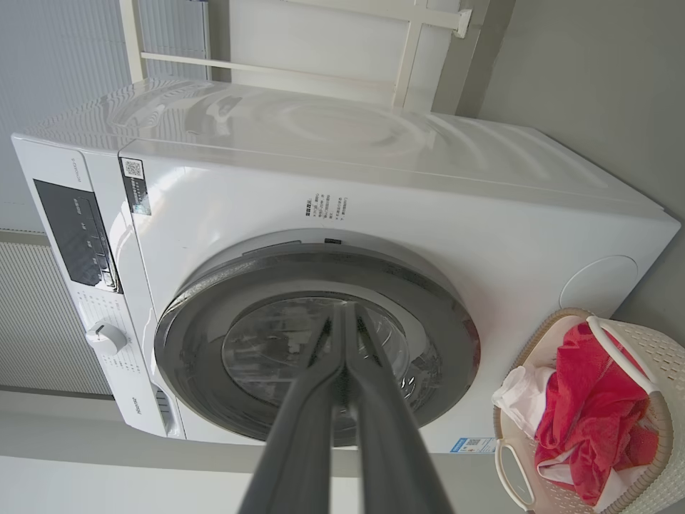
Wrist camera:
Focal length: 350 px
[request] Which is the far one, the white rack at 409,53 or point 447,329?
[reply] the white rack at 409,53
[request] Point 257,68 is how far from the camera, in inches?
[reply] 47.1 in
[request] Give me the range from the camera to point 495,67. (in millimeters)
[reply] 1063 mm
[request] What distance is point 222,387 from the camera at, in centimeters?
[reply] 56.7 cm
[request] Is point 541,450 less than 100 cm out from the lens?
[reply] yes
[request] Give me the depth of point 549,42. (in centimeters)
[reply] 80.2 cm
